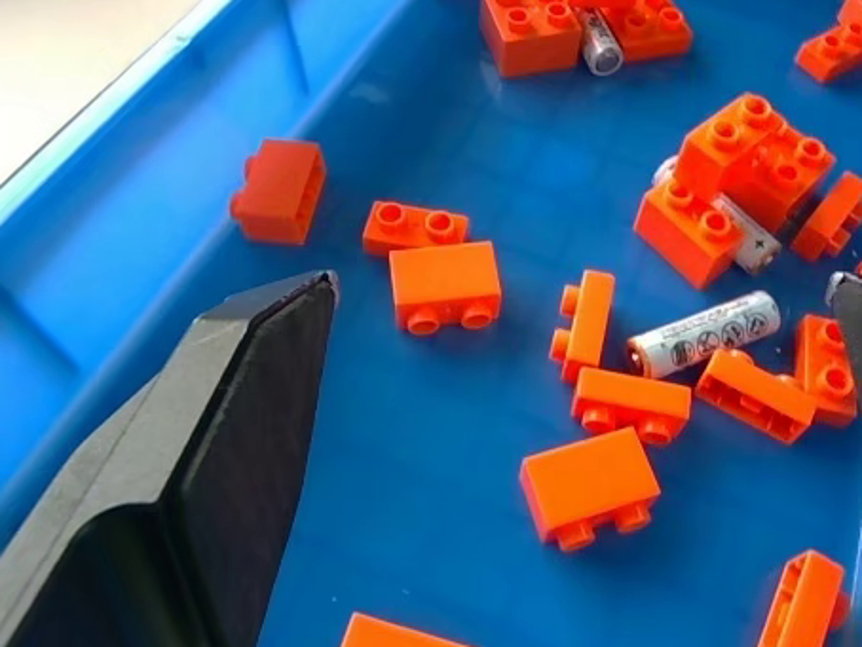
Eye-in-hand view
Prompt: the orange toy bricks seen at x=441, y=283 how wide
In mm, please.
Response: roughly 29 millimeters

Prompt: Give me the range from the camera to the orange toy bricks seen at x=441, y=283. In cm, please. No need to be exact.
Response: roughly 21 centimeters

